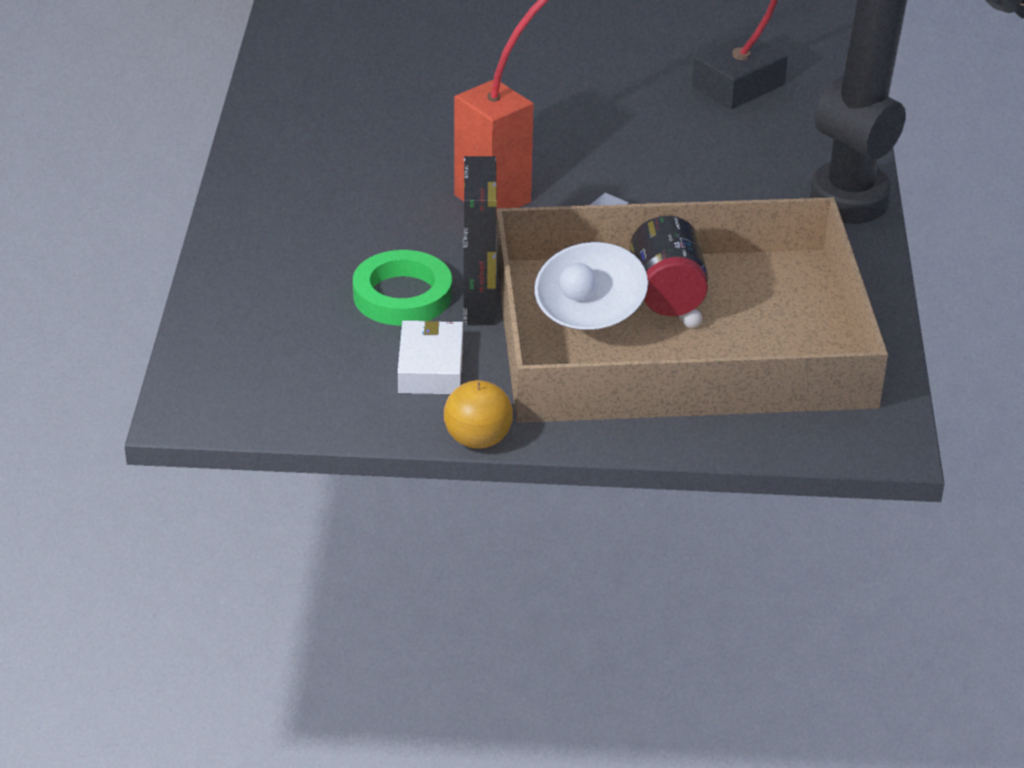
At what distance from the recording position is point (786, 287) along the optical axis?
2.568 m

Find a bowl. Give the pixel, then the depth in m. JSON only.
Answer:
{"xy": [608, 295], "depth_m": 2.475}

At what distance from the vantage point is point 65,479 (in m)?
3.583

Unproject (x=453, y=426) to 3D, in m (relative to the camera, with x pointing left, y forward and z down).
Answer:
(0.062, 2.309, 0.045)

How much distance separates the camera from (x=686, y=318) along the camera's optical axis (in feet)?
8.174

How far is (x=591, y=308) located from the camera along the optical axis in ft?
8.092

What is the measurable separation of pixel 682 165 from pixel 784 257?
0.229 meters

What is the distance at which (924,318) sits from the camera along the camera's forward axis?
395.6cm

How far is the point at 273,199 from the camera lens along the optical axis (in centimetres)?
269.9

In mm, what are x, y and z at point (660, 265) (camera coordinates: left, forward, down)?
(-166, 2445, -133)

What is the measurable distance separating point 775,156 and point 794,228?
21.4cm

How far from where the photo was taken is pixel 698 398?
237.3 cm

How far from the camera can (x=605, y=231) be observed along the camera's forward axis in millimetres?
2585

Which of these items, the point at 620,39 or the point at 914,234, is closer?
the point at 620,39

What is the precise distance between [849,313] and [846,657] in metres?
0.941

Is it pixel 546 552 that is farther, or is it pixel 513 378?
pixel 546 552

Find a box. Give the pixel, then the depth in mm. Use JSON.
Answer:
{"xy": [480, 239], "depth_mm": 2431}

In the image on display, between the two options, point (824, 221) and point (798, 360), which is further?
point (824, 221)

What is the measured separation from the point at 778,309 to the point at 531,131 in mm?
372
